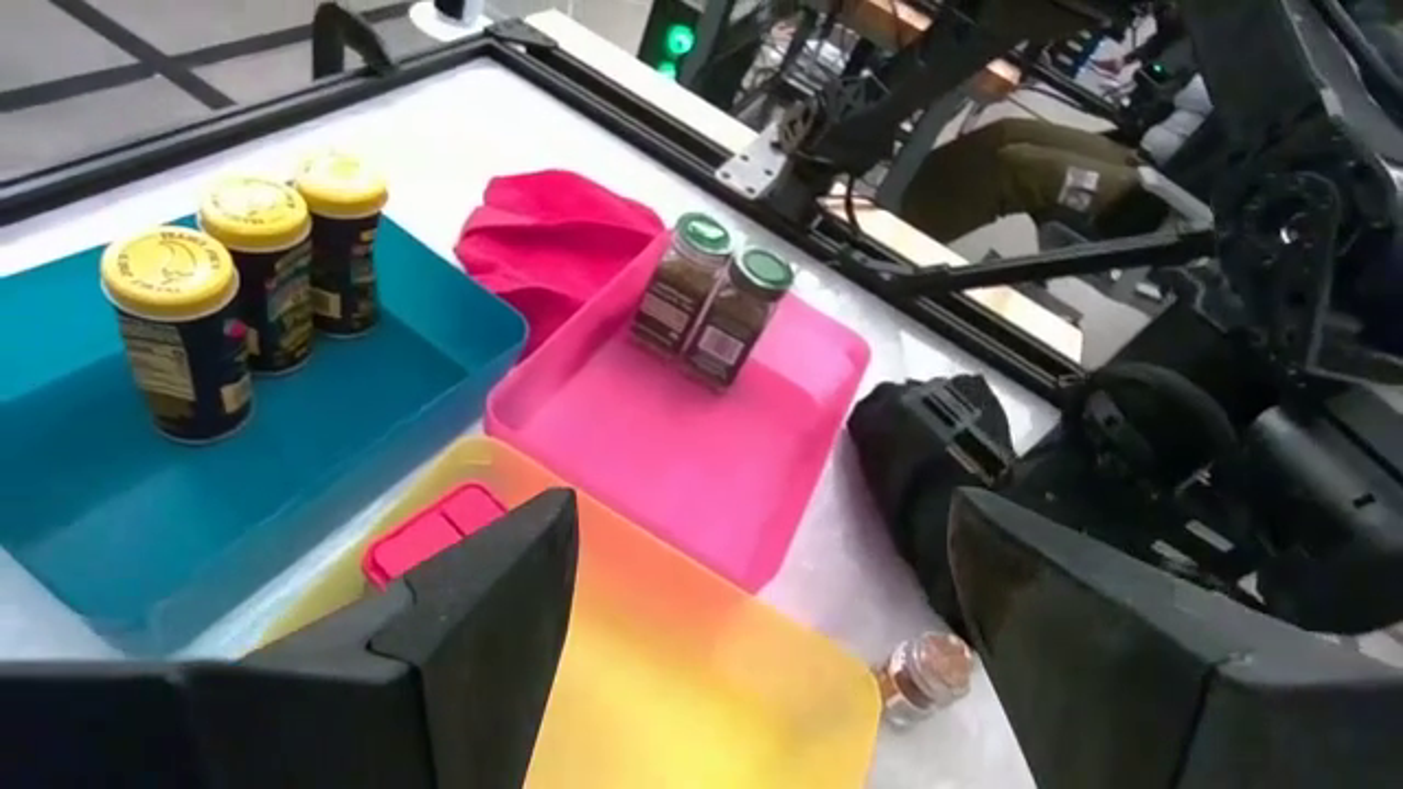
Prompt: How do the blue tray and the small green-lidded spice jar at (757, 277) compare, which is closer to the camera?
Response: the blue tray

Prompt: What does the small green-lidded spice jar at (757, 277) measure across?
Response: 4.1 cm

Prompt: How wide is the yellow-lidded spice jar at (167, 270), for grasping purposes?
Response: 5.4 cm

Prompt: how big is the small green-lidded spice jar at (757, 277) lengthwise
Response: 10.8 cm

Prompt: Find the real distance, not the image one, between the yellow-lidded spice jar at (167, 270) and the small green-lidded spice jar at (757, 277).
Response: 32.2 cm

